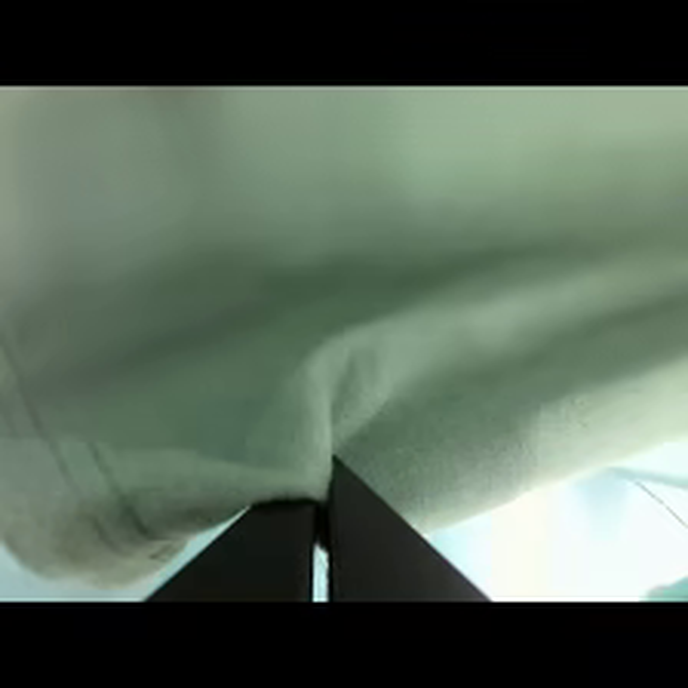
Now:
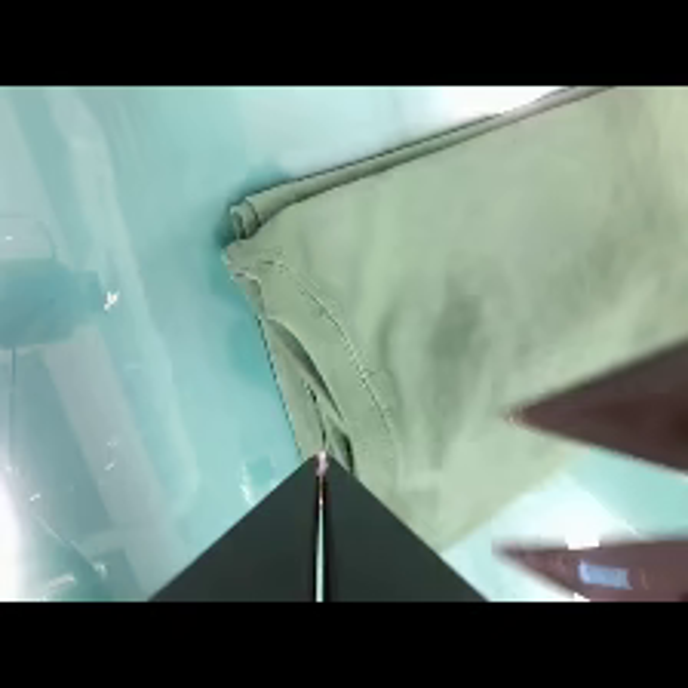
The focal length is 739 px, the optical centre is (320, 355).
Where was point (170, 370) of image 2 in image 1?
out of view
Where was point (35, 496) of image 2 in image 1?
out of view
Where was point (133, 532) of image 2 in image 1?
out of view
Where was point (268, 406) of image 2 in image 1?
out of view
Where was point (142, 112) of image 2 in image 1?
out of view
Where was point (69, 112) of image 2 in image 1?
out of view
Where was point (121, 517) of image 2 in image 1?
out of view
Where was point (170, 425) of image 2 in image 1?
out of view
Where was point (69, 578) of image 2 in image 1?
out of view
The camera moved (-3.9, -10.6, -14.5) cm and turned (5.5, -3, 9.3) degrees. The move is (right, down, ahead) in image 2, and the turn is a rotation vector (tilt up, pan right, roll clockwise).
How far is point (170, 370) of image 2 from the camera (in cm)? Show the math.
In image 1: out of view, so can't triangulate
Depth by eye ≈ 33.7 cm
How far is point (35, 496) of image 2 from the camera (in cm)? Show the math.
In image 1: out of view, so can't triangulate
Depth by eye ≈ 32.4 cm
